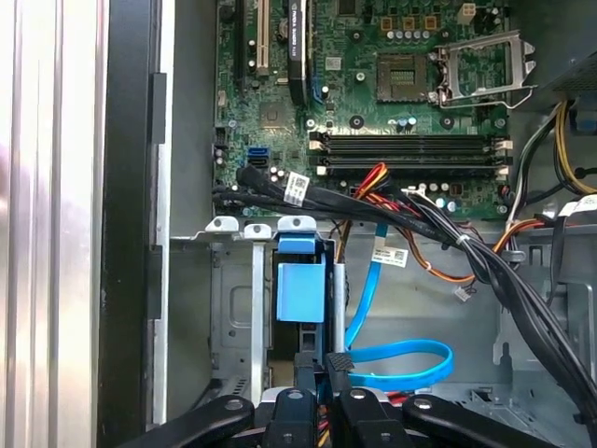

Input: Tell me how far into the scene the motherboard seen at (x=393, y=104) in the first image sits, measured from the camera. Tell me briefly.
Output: Estimated at 12.2 in.
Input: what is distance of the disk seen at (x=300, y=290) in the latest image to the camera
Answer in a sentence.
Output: The disk seen at (x=300, y=290) in the latest image sits about 6.5 in away.
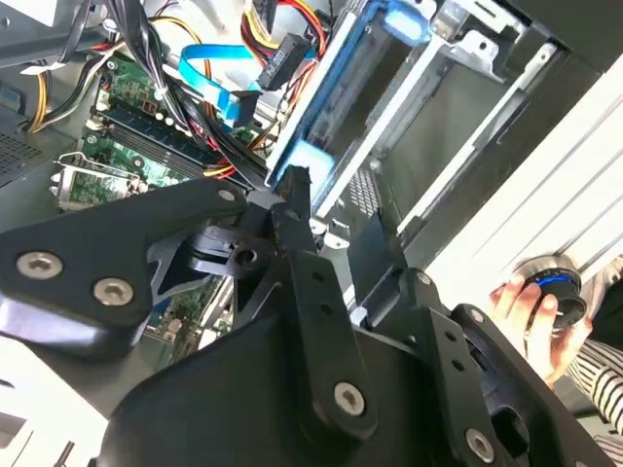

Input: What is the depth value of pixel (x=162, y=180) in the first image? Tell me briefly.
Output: Depth: 6.4 in.
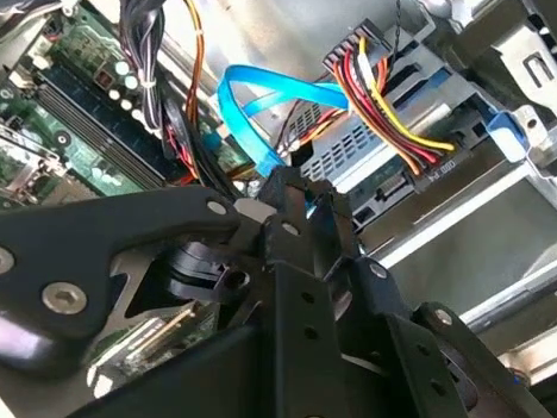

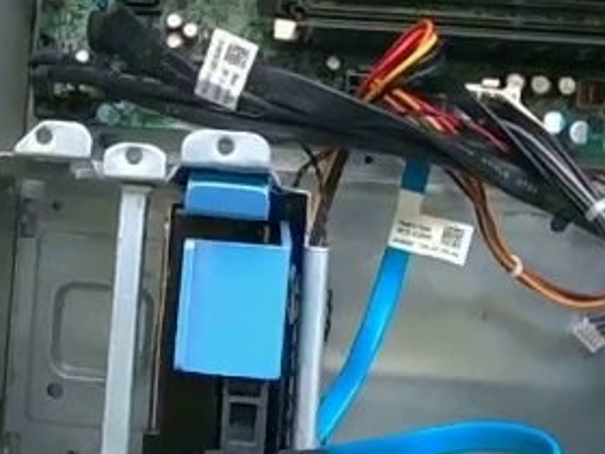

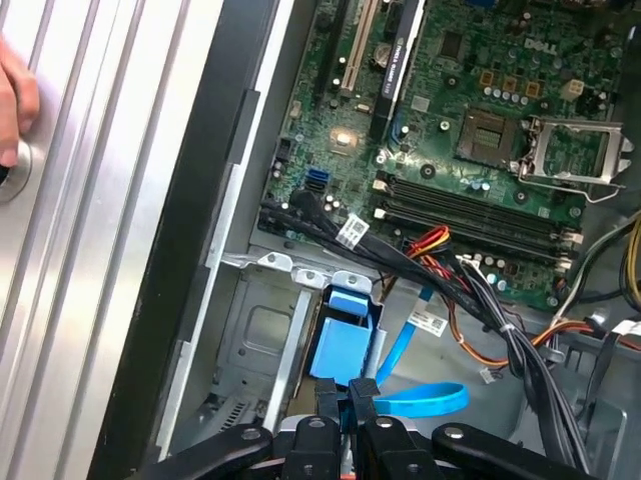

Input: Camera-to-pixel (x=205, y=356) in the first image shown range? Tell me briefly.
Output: About 11.5 in.
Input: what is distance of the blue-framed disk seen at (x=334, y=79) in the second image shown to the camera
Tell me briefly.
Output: 7.5 in.
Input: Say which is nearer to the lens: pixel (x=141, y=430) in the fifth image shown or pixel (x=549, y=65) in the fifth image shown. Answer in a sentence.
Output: Pixel (x=141, y=430) in the fifth image shown is closer.
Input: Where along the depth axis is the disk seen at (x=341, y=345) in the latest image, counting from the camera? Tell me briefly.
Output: Estimated at 6.7 in.
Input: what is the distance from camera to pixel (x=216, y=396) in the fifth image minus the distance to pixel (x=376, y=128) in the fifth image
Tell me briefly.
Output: Looks like 2.1 in.
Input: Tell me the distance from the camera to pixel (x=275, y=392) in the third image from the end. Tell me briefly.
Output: Maybe 2.6 in.
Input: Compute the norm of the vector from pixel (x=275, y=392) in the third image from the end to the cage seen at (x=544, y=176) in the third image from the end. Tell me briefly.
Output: ~6.4 in
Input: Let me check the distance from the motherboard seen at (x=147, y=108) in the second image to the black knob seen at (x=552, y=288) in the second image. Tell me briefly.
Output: Around 16.8 in.
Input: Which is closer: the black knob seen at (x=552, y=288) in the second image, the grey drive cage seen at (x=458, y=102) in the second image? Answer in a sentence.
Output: It looks like the grey drive cage is nearer.
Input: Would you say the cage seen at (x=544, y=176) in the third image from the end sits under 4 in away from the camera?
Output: no
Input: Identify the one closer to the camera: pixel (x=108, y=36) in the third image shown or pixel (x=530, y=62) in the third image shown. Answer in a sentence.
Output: Pixel (x=530, y=62) in the third image shown is nearer the lens.
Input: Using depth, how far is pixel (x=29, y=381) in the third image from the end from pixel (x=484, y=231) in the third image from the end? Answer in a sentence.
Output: The distance is about 9.7 in.
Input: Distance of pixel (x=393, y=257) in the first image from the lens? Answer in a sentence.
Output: Pixel (x=393, y=257) in the first image sits about 10.4 in away.
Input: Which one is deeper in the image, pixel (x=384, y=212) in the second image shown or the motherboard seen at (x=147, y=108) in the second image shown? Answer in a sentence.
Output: I think the motherboard seen at (x=147, y=108) in the second image shown.
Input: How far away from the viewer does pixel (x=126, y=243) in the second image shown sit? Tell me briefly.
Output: 3.0 in or so.
